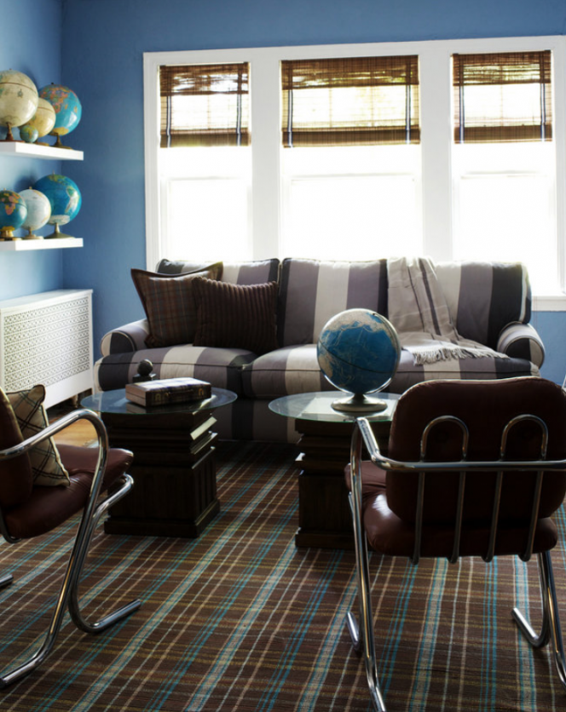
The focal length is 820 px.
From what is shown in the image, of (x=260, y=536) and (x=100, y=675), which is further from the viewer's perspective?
(x=260, y=536)

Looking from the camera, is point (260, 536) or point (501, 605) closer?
point (501, 605)

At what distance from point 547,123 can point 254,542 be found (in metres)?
3.59

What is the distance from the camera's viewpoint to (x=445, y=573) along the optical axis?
9.27 ft

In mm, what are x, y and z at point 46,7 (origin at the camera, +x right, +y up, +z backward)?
(-1613, 2379, -5503)

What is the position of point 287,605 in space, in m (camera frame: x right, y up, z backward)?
(0.01, -0.78, -2.57)

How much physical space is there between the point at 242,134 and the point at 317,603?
3.79m

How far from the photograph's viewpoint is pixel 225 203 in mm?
5707

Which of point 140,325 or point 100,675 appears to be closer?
point 100,675

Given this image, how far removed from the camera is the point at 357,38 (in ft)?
17.6

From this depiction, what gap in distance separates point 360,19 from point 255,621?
166 inches

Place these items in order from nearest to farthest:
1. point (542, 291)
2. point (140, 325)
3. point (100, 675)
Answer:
point (100, 675) → point (140, 325) → point (542, 291)

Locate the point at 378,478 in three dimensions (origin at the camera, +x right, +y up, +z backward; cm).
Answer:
(28, -35, -238)

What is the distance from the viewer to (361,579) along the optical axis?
2131mm

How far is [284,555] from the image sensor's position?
9.73 ft

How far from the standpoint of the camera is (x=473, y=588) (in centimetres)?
271

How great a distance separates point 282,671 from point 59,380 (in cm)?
344

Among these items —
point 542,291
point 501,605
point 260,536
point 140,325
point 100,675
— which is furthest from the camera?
point 542,291

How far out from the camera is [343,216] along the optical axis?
5569 millimetres

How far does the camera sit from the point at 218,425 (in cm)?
418

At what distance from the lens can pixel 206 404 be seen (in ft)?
10.3

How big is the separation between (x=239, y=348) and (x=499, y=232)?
213 cm

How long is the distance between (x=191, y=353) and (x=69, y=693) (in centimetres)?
230
